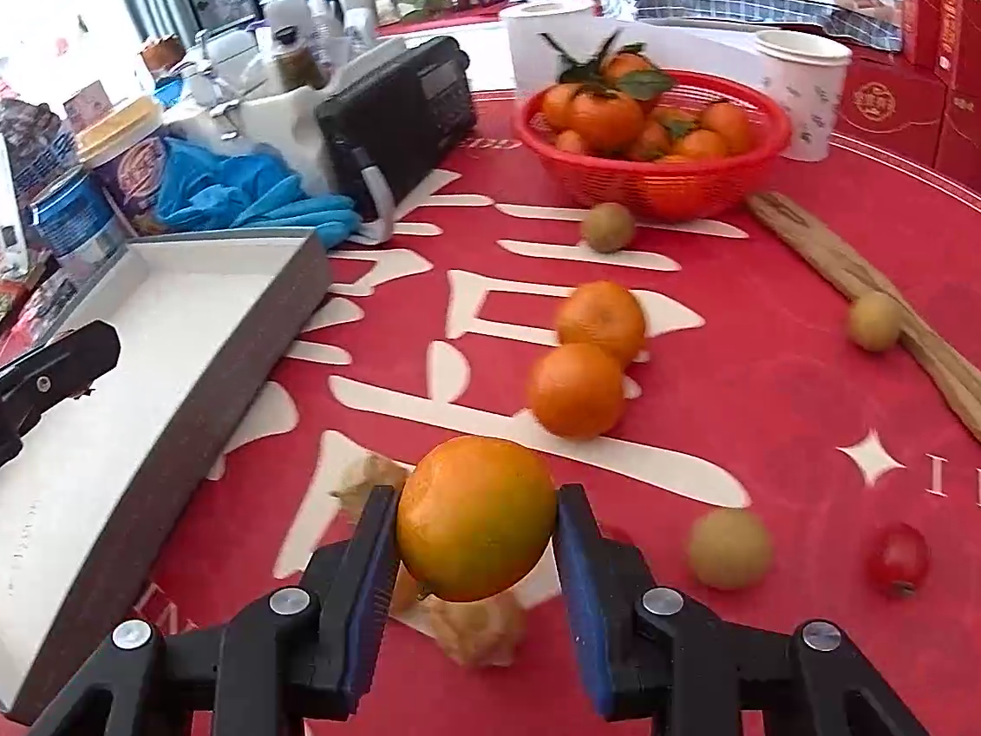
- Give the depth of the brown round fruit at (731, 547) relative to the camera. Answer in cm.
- approximately 14 centimeters
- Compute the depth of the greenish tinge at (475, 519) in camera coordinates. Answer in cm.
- approximately 10 centimeters
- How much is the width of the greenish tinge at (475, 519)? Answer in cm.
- approximately 3 centimeters
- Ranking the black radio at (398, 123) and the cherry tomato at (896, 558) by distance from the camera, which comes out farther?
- the black radio
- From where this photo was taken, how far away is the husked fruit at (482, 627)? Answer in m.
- approximately 0.14 meters
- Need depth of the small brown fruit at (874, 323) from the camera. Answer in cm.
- approximately 18 centimeters
